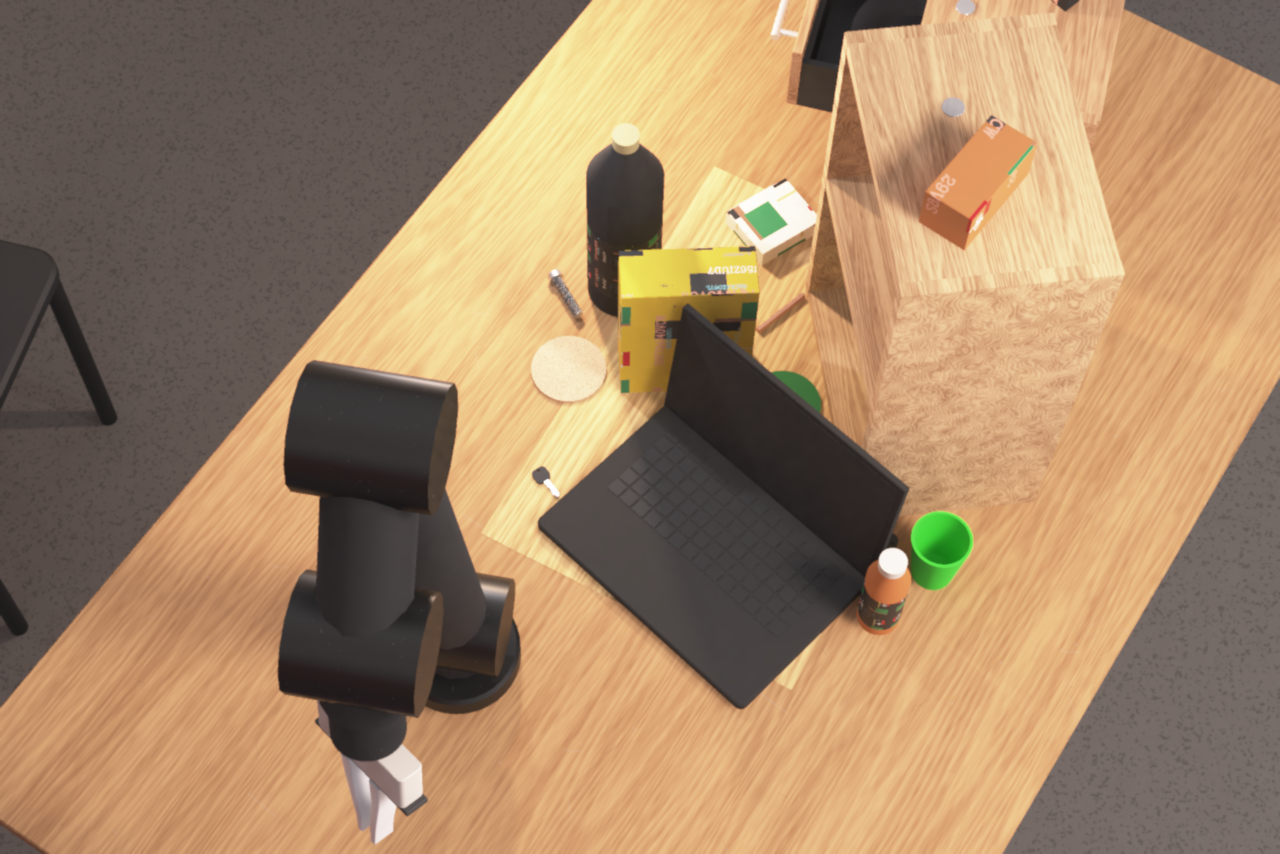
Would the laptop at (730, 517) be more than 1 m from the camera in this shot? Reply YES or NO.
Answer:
YES
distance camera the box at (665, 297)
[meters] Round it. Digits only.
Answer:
2.4
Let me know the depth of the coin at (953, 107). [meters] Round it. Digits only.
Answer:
2.1
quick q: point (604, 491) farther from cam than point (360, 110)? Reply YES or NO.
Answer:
NO
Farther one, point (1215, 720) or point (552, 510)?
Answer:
point (1215, 720)
